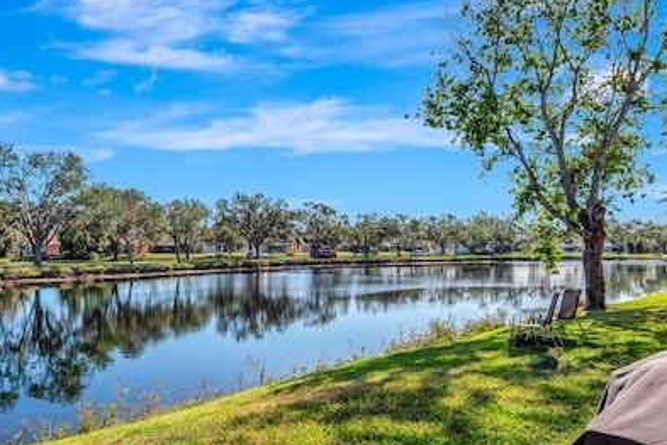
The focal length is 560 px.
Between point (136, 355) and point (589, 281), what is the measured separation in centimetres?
1162

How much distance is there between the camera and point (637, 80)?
553 inches

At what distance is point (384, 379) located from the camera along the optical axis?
7267 millimetres

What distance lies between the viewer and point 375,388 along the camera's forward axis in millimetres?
6753

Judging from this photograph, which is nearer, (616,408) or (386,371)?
(616,408)

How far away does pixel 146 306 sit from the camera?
2447 cm

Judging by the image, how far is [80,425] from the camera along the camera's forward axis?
7942 mm

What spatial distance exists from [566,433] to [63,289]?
31.8m

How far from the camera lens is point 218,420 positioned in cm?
583

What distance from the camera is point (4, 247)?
185ft

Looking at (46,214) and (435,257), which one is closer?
(46,214)

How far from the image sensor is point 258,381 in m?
11.5

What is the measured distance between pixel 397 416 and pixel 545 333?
4.26 metres

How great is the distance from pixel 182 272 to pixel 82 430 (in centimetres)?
3995

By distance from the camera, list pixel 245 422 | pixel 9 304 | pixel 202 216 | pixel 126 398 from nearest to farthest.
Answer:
pixel 245 422 → pixel 126 398 → pixel 9 304 → pixel 202 216

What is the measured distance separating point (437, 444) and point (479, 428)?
58cm

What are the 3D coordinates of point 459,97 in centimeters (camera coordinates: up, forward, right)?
(309, 1486, 306)

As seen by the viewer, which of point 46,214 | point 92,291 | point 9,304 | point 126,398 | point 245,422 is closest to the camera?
point 245,422

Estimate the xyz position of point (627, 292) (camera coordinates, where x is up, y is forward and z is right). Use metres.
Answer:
(-3.39, 28.09, 13.46)

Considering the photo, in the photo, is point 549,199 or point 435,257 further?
point 435,257

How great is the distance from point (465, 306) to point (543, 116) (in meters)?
11.4

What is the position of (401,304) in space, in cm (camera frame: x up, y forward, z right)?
(-371, 2529, 291)

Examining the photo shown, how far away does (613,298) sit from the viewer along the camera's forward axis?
25.3 m
